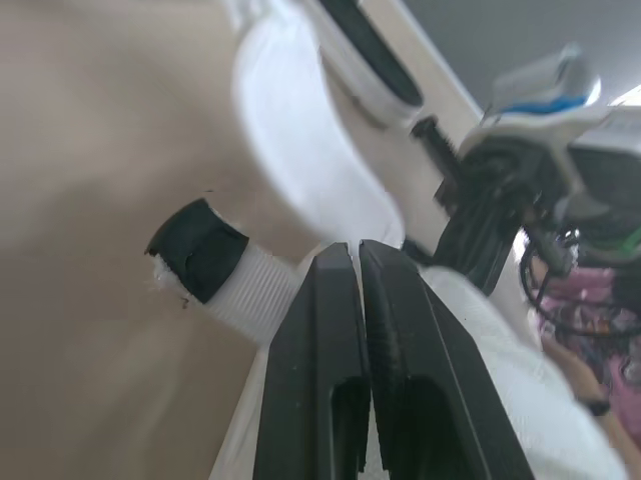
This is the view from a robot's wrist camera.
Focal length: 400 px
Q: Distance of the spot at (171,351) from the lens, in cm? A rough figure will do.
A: 11 centimeters
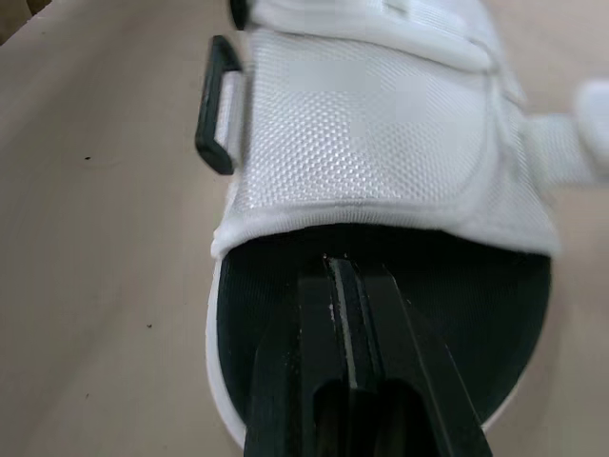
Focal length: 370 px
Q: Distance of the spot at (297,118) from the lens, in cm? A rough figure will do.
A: 9 centimeters
